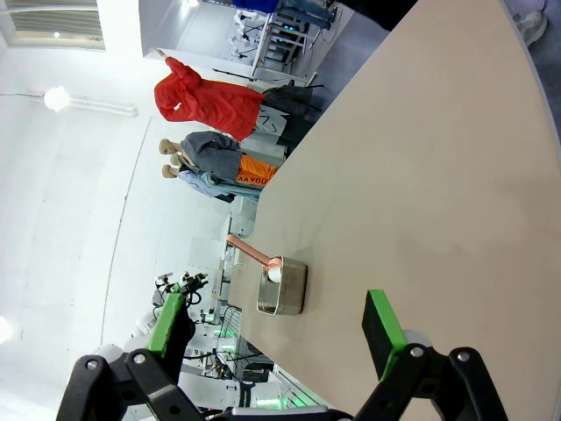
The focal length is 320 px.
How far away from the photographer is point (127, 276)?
4104 mm

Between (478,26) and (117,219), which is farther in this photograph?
(117,219)

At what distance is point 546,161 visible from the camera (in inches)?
7.12

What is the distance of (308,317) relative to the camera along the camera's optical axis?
0.579 meters

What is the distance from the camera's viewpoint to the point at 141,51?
334.9 cm

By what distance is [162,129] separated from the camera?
4613mm

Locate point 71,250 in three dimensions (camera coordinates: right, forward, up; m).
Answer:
(-3.006, 3.831, -0.497)

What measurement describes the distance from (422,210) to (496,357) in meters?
0.183

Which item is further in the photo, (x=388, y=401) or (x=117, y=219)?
(x=117, y=219)

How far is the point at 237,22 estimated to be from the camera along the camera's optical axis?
3623mm

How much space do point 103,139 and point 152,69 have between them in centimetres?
140.0

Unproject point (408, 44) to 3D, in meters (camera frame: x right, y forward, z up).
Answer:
(0.192, 0.402, 0.258)

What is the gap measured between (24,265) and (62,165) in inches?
63.47

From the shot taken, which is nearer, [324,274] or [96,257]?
[324,274]

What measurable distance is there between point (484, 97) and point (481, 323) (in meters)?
0.213

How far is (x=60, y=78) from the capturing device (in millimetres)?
3575

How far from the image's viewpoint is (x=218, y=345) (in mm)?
2169

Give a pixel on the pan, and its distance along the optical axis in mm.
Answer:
[282, 289], 594 mm
